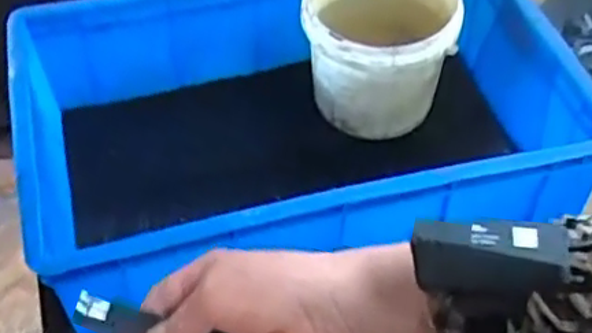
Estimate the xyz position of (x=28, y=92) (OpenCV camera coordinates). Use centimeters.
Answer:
(-25.5, -7.0, 74.1)

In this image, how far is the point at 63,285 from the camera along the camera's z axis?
62.2 centimetres

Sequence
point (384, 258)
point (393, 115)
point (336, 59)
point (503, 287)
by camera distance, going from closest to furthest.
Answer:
point (503, 287)
point (384, 258)
point (336, 59)
point (393, 115)

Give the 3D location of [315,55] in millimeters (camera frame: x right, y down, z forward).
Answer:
(21, -114, 807)

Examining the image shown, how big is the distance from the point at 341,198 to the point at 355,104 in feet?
0.728

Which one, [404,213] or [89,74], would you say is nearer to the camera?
[404,213]

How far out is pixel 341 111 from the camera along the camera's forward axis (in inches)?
33.71

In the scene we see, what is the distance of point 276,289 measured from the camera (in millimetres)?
411

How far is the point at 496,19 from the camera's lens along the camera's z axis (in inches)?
35.26

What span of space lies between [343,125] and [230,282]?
48.2 centimetres

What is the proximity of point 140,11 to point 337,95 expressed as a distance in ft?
0.769

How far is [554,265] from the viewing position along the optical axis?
0.349 metres

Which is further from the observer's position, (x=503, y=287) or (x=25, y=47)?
(x=25, y=47)

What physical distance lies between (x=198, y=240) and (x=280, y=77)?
38.0cm

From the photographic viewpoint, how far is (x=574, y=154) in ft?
2.196

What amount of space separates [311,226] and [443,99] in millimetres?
391

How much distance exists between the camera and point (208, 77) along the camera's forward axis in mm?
947

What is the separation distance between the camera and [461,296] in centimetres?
37.0

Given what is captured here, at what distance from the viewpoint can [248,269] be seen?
41.0 cm

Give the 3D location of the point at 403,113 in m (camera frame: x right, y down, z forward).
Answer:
(0.120, -0.059, 0.868)

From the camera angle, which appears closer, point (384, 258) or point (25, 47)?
point (384, 258)

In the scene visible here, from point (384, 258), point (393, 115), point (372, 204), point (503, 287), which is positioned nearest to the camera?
point (503, 287)

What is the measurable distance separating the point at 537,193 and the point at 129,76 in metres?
0.473
